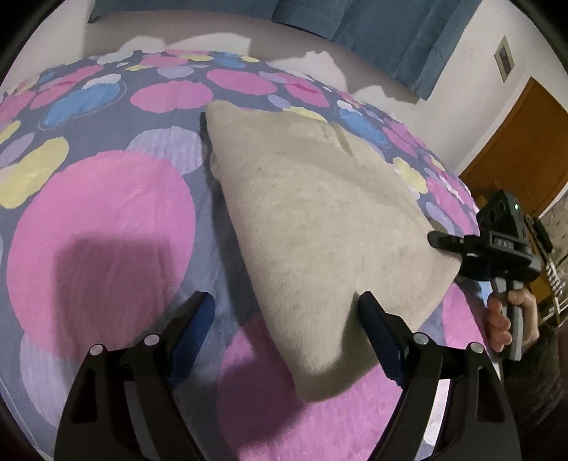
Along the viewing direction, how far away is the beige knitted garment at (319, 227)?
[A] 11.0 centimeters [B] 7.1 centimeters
[A]
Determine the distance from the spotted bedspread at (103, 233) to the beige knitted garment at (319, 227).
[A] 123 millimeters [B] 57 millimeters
[A]
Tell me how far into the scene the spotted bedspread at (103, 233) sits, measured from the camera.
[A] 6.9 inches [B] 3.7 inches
[B]
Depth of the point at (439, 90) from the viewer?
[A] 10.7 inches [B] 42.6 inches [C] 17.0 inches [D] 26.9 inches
[D]
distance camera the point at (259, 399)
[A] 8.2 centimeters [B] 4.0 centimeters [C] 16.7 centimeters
[A]
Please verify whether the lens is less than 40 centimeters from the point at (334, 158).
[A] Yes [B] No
[A]
